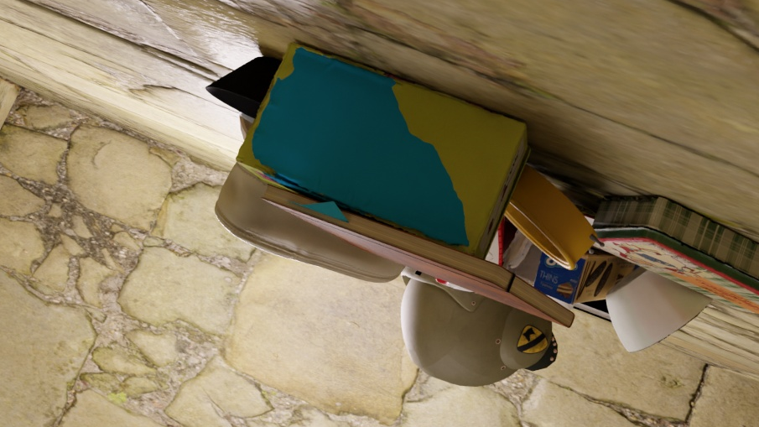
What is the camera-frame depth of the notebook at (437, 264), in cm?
64.1
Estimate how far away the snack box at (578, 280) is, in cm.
90.7
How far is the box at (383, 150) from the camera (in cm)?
65.3
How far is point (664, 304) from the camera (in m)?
0.812
